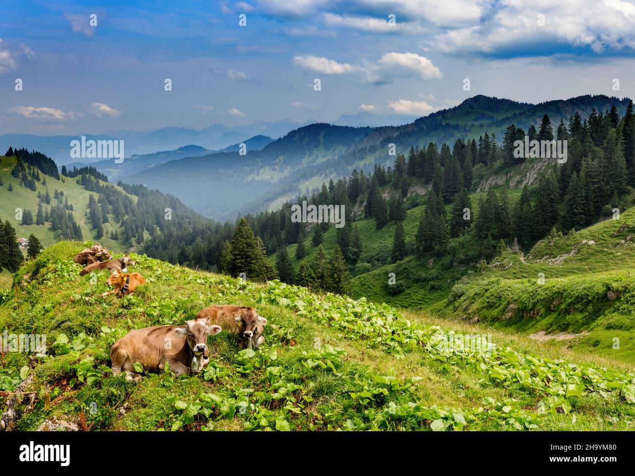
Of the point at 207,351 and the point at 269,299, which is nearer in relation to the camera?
the point at 207,351

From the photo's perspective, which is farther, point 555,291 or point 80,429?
point 555,291

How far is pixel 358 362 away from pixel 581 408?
595 centimetres

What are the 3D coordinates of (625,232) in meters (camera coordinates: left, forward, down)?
(-53.56, 65.19, -1.01)

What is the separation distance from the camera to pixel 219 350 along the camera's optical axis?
413 inches

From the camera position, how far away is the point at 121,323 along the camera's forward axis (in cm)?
1236

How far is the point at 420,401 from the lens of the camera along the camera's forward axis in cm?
871

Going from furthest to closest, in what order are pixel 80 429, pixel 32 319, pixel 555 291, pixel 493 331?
pixel 555 291
pixel 493 331
pixel 32 319
pixel 80 429

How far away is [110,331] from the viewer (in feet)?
38.3

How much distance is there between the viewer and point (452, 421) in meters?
7.70

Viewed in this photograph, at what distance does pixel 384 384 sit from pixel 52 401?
24.7ft

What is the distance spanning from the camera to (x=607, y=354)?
95.7ft

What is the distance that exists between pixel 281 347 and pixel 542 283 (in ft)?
146

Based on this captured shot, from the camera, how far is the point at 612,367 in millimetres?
17514

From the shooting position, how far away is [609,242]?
213ft

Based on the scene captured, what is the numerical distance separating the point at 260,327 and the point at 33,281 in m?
17.5

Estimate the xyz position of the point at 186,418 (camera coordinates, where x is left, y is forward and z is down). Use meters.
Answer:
(2.68, 7.64, 3.68)

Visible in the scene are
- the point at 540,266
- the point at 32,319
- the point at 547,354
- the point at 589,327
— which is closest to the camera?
the point at 32,319

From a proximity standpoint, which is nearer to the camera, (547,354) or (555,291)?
(547,354)

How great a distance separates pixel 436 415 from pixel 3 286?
79.9 metres

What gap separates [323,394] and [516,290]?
47.6m

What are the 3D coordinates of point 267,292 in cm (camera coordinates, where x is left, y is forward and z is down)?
(225, 1703, 247)

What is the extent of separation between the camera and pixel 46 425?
7621 millimetres
